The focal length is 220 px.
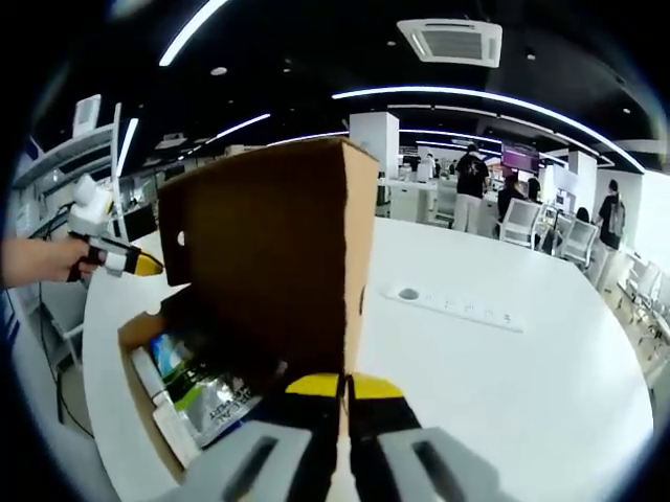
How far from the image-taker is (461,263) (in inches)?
21.93

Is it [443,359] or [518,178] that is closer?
[443,359]

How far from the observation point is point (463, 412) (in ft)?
0.621

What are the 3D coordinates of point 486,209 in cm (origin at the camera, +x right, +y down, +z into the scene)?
(171.2, -70.5, 219.4)

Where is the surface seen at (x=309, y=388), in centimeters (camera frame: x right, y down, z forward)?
(-1.6, 5.6, 9.1)

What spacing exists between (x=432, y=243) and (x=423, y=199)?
2.527 meters

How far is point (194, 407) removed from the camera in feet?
0.446

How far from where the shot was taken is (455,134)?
192.88 inches

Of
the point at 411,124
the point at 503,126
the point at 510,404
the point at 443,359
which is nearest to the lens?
the point at 510,404

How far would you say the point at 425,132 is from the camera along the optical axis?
5.275 metres

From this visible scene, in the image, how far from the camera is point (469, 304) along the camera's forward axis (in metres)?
0.384

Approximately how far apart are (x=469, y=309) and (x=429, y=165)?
554.1cm

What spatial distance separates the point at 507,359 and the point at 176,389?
43.9cm

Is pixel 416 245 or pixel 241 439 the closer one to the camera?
pixel 241 439

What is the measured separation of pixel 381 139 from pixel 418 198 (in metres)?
2.941

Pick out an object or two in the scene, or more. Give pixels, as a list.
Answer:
- box (140, 413)

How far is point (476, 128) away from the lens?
4.463m

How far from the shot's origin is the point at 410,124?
5.325m
